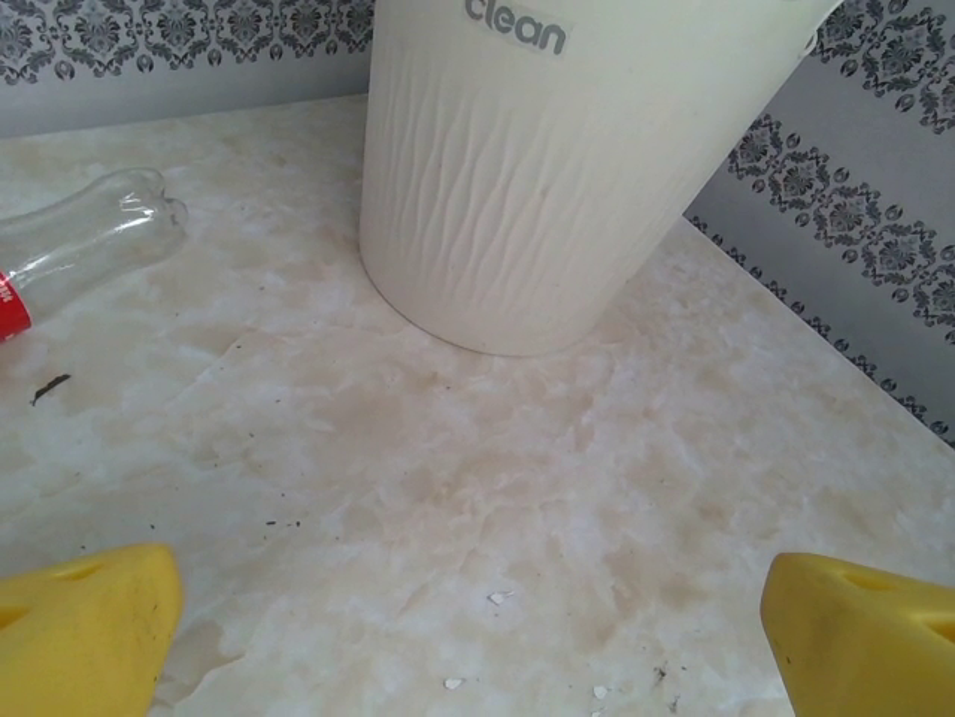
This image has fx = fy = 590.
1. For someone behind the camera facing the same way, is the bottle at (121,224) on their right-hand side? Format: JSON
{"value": "no"}
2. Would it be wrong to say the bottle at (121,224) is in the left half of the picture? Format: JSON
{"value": "no"}
